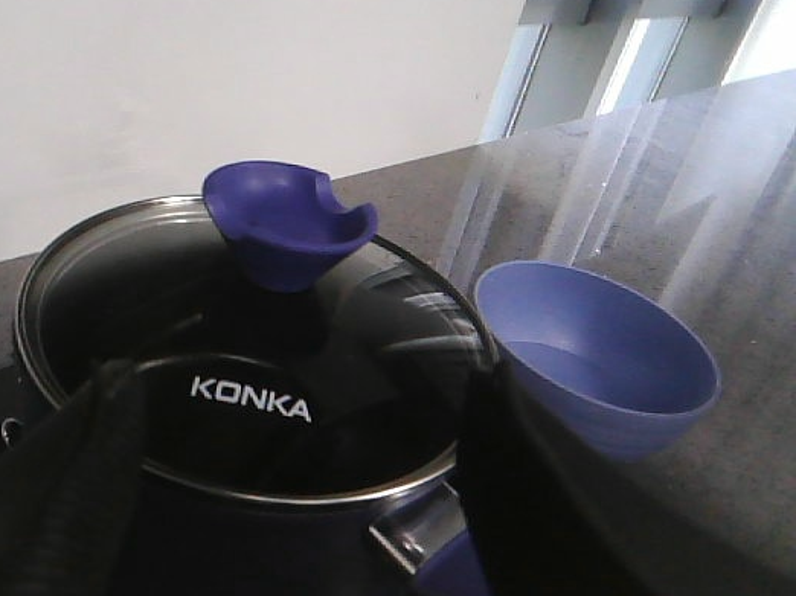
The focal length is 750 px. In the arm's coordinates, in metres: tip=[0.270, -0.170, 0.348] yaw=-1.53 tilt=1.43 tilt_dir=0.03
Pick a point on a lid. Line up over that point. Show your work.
Lid: at (319, 394)
Going straight down, the gripper lands: below the picture
Offset right in the picture ≈ 0.017 m
Offset up in the picture ≈ 0.088 m
Picture right, in the arm's axes = (cos(yaw), sin(yaw)) = (cos(-1.53), sin(-1.53)) = (0.041, -0.999)
Picture up, in the arm's axes = (-sin(yaw), cos(yaw)) = (0.999, 0.041)
Move = offset right × picture right + offset up × picture up = 0.017 × (0.041, -0.999) + 0.088 × (0.999, 0.041) = (0.089, -0.013) m
New position = tip + move = (0.270, -0.170) + (0.089, -0.013) = (0.359, -0.183) m
Distance to move = √(0.089² + (-0.013)²) = 0.090 m
Lined up before moving (within 0.02 m)? 0.090 ≥ 0.02, so no
